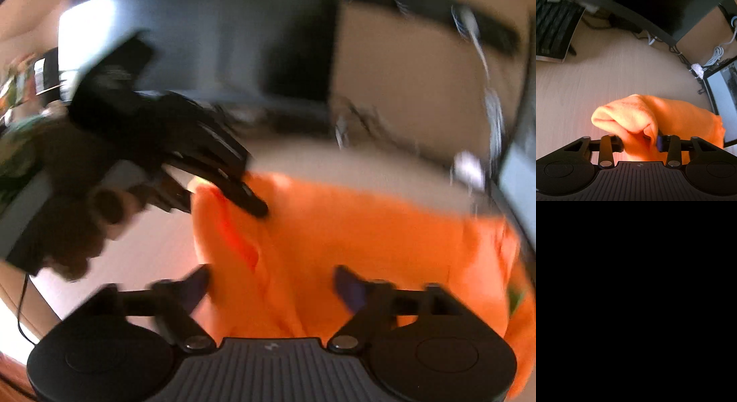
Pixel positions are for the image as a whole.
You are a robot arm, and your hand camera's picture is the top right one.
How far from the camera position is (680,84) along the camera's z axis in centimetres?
35.4

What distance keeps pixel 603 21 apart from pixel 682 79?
1.043 feet

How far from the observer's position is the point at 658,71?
306 millimetres

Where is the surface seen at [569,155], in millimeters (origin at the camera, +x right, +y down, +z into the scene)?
(-46, 36, 62)

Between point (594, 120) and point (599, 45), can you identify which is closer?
point (594, 120)

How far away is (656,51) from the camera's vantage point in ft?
1.16

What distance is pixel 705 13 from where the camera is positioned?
142mm

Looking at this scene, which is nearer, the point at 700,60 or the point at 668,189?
the point at 668,189

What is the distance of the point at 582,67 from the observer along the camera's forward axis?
177 millimetres

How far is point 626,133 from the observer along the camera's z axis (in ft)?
0.40

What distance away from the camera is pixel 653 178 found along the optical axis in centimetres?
5.0

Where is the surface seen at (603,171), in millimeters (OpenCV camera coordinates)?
(-19, 39, 54)

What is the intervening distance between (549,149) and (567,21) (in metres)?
0.20

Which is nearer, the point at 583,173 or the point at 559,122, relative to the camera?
the point at 583,173

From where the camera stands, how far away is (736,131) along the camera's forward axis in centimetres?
29.8

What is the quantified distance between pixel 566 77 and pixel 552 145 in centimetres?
10.2
